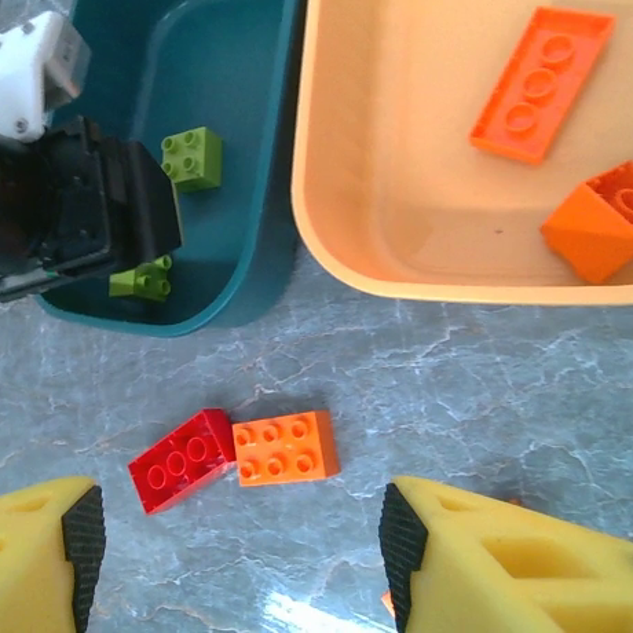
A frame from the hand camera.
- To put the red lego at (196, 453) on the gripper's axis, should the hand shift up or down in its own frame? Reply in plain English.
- In the gripper frame, the vertical direction toward the red lego at (196, 453) is down.
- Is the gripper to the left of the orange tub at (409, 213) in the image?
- yes
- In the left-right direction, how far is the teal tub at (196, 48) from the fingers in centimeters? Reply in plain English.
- Compared with the fingertips, the teal tub at (196, 48) sits off to the side by 3.0 cm to the left.
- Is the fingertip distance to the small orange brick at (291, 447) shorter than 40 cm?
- yes
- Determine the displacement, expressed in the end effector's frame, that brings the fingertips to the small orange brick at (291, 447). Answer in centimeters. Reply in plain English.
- The hand-frame displacement from the fingertips to the small orange brick at (291, 447) is 2.5 cm to the right, 10.8 cm down and 13.6 cm forward.
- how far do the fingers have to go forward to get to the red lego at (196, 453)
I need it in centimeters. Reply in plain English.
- Along the tool axis, the red lego at (196, 453) sits beyond the tool tip by 15.8 cm.
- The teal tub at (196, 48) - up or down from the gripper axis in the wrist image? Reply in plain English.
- For the jaws to point directly at the teal tub at (196, 48), the camera frame direction is up.
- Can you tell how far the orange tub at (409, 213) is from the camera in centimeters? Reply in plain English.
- The orange tub at (409, 213) has a depth from the camera of 26.5 cm.
